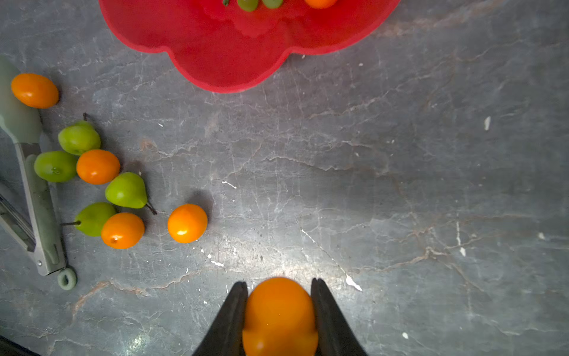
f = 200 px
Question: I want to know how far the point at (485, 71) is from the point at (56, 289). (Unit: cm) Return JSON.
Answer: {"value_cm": 47.8}

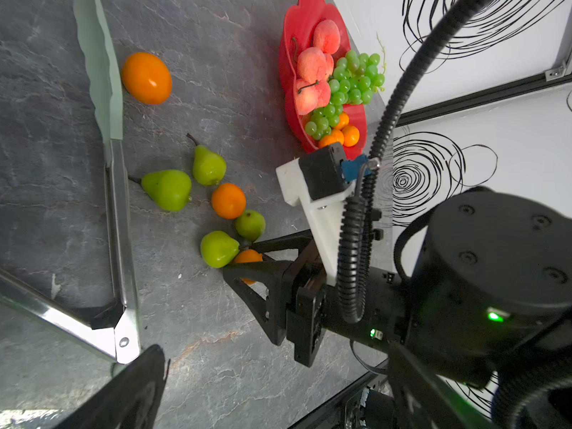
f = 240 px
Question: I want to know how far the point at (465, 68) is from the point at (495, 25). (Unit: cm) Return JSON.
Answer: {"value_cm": 11.1}

